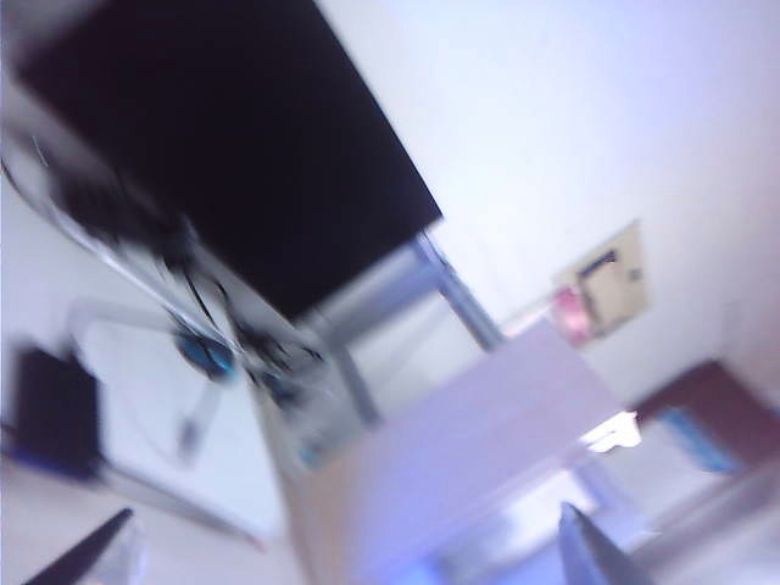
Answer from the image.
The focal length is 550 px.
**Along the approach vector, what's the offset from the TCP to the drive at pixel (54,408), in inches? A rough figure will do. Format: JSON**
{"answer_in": 11}

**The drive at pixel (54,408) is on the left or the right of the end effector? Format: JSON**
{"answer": "left"}

